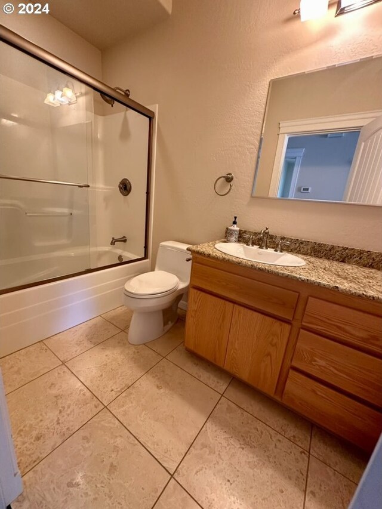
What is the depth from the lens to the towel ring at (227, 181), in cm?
151.9
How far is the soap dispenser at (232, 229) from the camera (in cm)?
145.7
